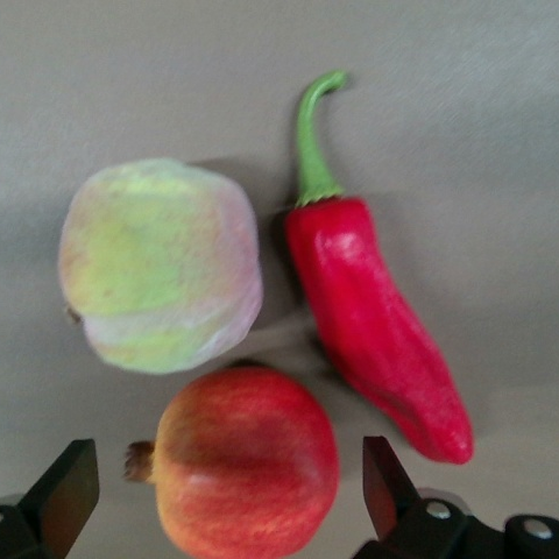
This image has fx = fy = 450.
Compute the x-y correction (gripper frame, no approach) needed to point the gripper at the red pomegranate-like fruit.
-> 5 millimeters right; 5 millimeters down
